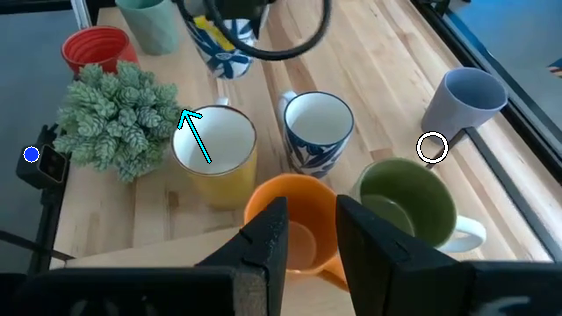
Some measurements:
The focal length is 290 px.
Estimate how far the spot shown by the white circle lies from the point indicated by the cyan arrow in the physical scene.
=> Approx. 388 mm
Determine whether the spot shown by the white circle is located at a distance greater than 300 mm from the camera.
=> Yes
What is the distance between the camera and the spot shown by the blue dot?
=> Approx. 356 mm
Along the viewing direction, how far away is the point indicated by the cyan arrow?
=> Approx. 366 mm
